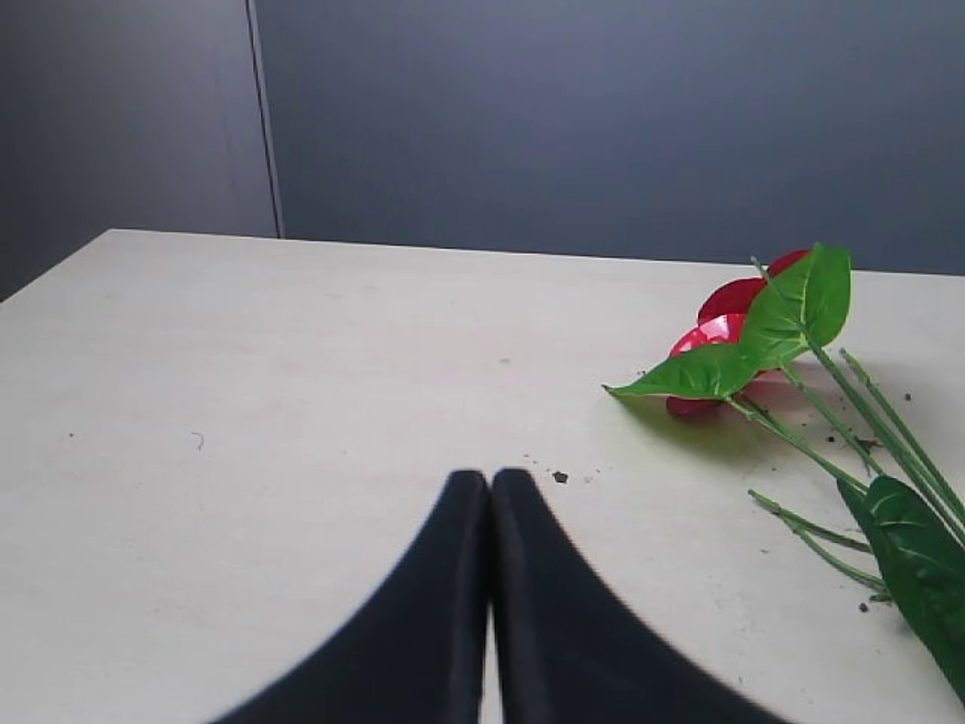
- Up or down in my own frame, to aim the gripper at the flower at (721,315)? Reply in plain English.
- Move down.
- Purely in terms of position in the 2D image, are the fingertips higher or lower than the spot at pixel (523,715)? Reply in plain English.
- The fingertips are higher in the 2D image.
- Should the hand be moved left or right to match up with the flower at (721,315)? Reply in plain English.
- From what I can see, right.
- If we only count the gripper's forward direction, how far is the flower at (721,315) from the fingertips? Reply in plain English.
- 36.0 centimetres from the fingertips.
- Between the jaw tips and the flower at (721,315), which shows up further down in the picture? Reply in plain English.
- The jaw tips are further down in the picture.
